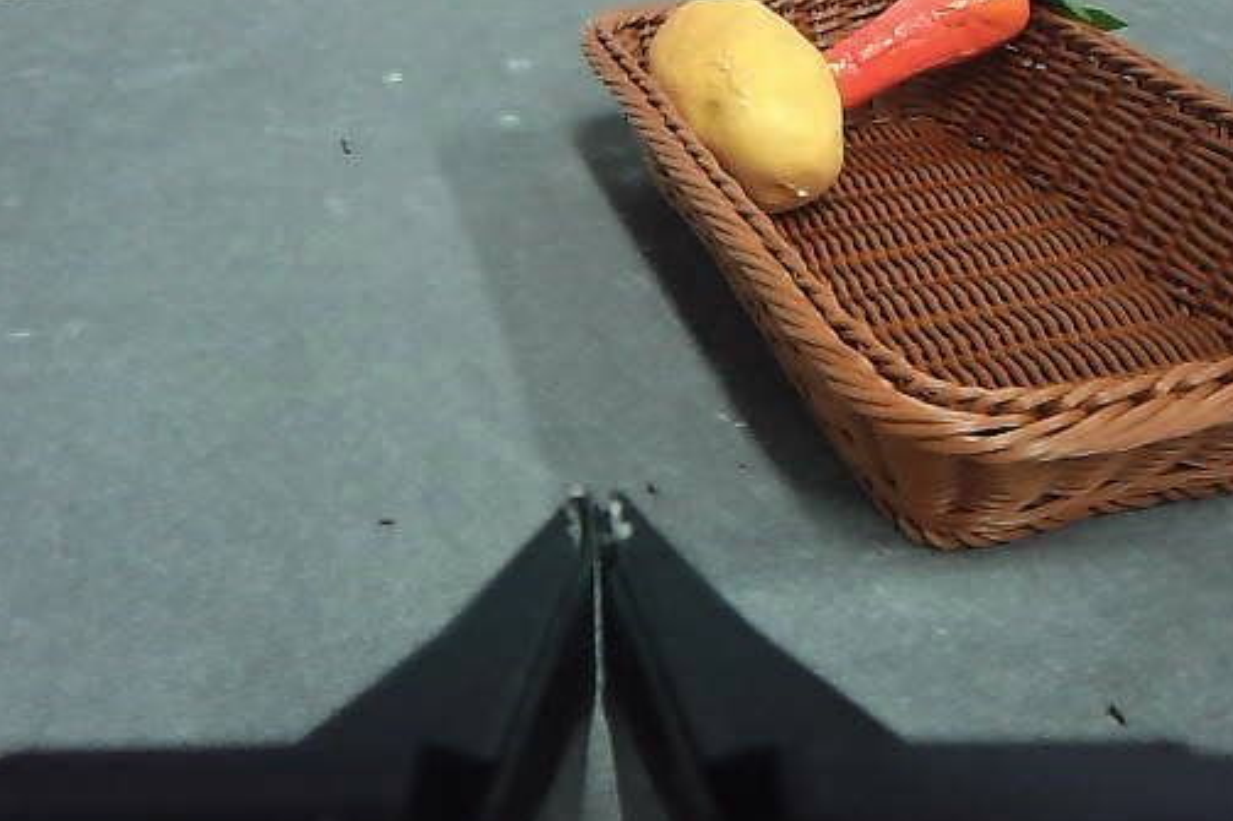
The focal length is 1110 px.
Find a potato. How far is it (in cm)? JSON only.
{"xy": [734, 64], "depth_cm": 38.8}
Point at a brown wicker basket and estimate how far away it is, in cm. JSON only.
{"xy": [1065, 302], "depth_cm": 36.7}
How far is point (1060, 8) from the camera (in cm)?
44.9
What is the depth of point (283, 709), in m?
0.250
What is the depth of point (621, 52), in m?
0.419
